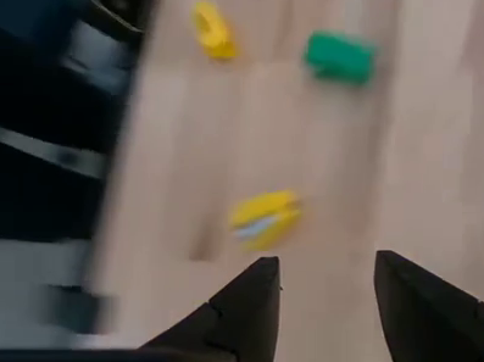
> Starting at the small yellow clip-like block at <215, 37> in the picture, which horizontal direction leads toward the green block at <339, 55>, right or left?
right
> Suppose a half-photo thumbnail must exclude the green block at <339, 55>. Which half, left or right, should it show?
left
